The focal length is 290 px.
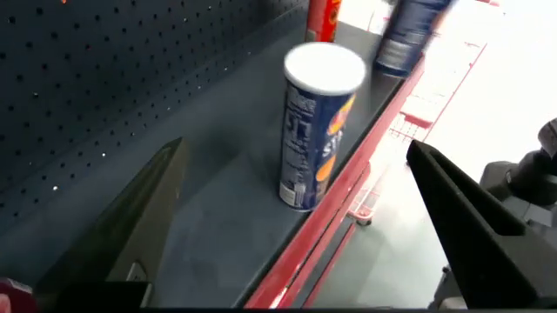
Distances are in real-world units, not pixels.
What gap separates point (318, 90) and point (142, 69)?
29.2 centimetres

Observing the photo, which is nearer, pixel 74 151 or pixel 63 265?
pixel 63 265

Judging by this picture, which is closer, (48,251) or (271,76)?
(48,251)

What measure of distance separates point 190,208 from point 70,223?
151mm

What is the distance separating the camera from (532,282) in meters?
0.067

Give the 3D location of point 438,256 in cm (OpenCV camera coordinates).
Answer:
(78.8, 46.4, 138.5)

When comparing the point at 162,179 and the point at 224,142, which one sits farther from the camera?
the point at 224,142

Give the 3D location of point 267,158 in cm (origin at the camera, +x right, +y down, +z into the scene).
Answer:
(-1.4, -0.4, 44.0)

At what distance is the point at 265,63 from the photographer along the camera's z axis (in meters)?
0.600

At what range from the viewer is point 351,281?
50.69 inches

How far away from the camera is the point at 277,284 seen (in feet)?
1.111

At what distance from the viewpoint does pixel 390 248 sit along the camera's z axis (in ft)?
4.591

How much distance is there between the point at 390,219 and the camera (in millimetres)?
1483

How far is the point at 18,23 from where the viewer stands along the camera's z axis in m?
0.280

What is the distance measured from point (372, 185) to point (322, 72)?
133.7cm

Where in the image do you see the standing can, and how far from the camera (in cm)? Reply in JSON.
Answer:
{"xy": [315, 130], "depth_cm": 28.1}

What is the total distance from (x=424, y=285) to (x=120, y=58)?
1.463 meters

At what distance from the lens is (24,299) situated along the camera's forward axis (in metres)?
0.287
